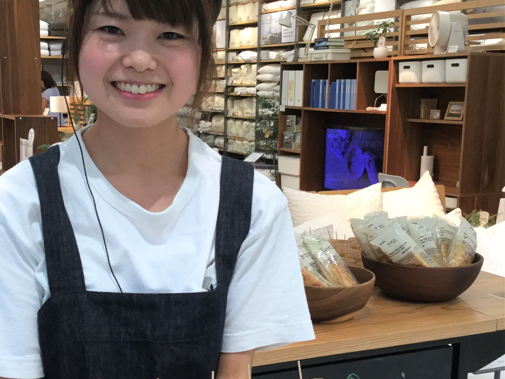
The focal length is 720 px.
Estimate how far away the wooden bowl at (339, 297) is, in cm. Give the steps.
Opposite edges: (308, 307), (375, 279)
Real size ≈ 20.7 cm
Size in the image = √((375 − 308)² + (307 − 279)²) = 73 px
Distance from the camera = focal length × real size / size in the image = 720 × 20.7 / 73 = 204.2 cm
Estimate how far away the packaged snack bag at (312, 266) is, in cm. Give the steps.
Opposite edges: (299, 244), (326, 287)
Real size ≈ 15.0 cm
Size in the image = √((326 − 299)² + (287 − 244)²) = 51 px
Distance from the camera = focal length × real size / size in the image = 720 × 15.0 / 51 = 211.8 cm
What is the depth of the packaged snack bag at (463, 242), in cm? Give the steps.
Opposite edges: (464, 218), (452, 266)
Real size ≈ 15.8 cm
Size in the image = √((464 − 452)² + (266 − 218)²) = 49 px
Distance from the camera = focal length × real size / size in the image = 720 × 15.8 / 49 = 232.2 cm
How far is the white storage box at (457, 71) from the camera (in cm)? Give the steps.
Opposite edges: (456, 58), (456, 82)
Real size ≈ 18.0 cm
Size in the image = 82 − 58 = 24 px
Distance from the camera = focal length × real size / size in the image = 720 × 18.0 / 24 = 540.0 cm
